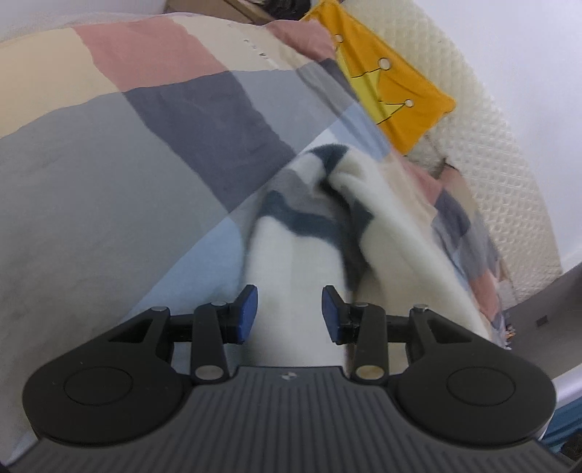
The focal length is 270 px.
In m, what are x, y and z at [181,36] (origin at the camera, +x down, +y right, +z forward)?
(-0.296, -0.168, 0.319)

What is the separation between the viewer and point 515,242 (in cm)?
100.1

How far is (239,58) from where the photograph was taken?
414 millimetres

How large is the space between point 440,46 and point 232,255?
1144 millimetres

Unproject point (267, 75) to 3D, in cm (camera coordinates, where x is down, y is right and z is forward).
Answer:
(-29.0, -4.2, 45.7)

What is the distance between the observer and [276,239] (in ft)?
0.79

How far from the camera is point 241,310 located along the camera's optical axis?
0.342ft

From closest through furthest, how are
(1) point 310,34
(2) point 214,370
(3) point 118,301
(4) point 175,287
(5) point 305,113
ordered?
(2) point 214,370
(3) point 118,301
(4) point 175,287
(5) point 305,113
(1) point 310,34

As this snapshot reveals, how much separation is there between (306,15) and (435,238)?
0.89m

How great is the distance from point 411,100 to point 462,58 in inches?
14.04

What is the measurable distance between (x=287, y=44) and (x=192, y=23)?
353mm

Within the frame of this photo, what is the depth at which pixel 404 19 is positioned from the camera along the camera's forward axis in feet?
2.55

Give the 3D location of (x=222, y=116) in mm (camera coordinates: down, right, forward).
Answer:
(-128, -77, 288)

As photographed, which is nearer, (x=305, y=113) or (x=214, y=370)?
(x=214, y=370)

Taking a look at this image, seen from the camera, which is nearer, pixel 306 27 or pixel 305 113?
pixel 305 113

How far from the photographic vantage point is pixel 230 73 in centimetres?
35.3

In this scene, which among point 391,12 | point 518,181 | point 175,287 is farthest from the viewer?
point 518,181

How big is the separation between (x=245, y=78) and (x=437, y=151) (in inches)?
35.57

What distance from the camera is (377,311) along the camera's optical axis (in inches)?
3.74

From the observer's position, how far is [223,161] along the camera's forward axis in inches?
9.99

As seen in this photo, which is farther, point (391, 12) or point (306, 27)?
point (391, 12)

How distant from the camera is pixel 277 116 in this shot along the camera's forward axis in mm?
384

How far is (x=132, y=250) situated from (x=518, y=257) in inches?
60.79
